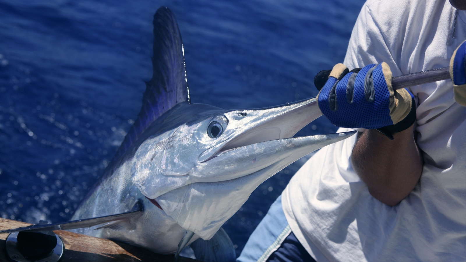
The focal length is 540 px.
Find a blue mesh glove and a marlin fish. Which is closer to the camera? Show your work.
Blue mesh glove: pixel (366, 99), depth ≈ 77.3 cm
Marlin fish: pixel (190, 156), depth ≈ 91.5 cm
Comparison: 77.3 < 91.5
Closer to the camera: blue mesh glove
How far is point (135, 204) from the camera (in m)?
1.02
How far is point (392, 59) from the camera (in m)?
0.92
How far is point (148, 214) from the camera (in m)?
1.00
